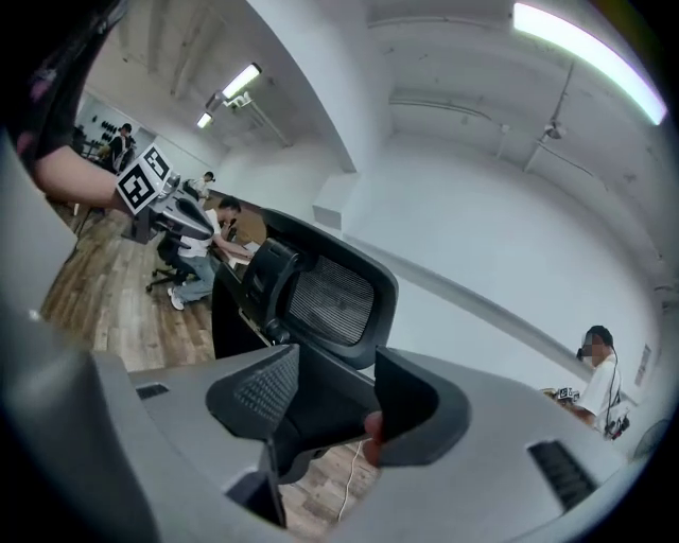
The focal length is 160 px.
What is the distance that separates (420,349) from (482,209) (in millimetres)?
1477

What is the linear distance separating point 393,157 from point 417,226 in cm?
99.6

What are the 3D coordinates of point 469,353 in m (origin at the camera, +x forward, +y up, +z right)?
(1.150, -0.782, 1.195)

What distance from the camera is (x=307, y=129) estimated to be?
2.527 m

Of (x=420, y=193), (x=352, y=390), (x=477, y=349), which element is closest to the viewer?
(x=352, y=390)

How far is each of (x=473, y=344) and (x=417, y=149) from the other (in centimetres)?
222.5

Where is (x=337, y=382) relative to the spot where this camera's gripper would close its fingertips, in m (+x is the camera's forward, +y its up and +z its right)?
(0.090, -0.104, 0.003)

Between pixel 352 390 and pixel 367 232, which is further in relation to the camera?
pixel 367 232

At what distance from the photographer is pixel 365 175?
163.2 centimetres

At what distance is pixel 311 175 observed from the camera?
2.215 m

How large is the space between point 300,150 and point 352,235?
2.200 meters

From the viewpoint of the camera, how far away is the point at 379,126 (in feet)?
4.920

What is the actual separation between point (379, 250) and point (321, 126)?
1.317m

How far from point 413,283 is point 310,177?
2060 millimetres

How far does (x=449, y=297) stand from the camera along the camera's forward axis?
4.368 ft

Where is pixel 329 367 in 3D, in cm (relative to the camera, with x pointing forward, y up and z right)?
(20.0, -13.4, -1.5)

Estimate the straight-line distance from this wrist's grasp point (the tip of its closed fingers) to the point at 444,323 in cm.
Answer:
160.7

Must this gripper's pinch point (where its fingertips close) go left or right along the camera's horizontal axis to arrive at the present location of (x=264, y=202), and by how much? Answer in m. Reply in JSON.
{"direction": "left", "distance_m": 1.315}

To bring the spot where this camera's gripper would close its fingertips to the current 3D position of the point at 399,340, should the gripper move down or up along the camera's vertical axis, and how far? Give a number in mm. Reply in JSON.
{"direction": "down", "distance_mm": 639}

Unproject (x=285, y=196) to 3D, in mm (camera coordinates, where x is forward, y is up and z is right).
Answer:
(2328, 1148, -859)

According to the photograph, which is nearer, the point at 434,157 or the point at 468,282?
the point at 468,282

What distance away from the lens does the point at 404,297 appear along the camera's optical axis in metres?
1.492

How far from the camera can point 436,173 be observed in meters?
1.436

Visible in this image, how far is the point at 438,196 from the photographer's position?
1.390 metres

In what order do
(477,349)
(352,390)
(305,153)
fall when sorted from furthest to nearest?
(305,153) → (477,349) → (352,390)

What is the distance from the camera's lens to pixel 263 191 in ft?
8.619

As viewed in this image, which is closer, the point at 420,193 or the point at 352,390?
the point at 352,390
